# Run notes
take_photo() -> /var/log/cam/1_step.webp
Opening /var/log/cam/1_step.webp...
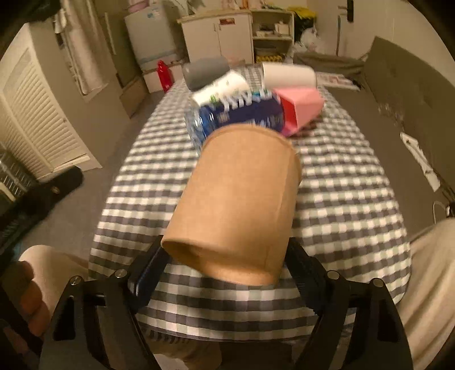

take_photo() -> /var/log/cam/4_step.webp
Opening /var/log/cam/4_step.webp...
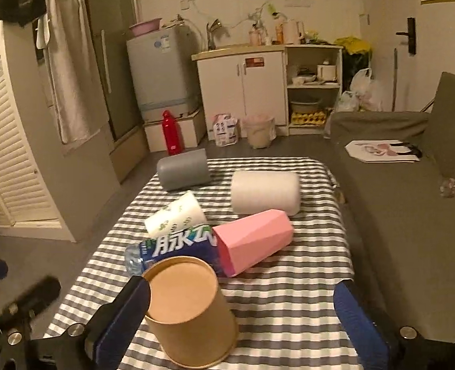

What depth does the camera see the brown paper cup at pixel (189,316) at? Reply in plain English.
The depth of the brown paper cup at pixel (189,316) is 16.4 cm.
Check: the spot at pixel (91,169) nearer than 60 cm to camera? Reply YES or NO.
NO
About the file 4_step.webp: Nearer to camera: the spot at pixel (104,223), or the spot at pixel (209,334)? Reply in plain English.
Of the two, the spot at pixel (104,223) and the spot at pixel (209,334), the one nearest the camera is the spot at pixel (209,334).
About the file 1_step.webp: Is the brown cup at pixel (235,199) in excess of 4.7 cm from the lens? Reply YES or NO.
YES
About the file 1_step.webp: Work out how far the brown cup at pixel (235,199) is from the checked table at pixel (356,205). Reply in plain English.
A straight line from the brown cup at pixel (235,199) to the checked table at pixel (356,205) would be 15.6 cm long.
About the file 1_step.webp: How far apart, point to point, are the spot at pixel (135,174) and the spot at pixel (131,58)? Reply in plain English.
Taking depth into account, the spot at pixel (135,174) and the spot at pixel (131,58) are 196.1 cm apart.
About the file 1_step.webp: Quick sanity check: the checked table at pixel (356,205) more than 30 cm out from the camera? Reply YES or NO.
NO
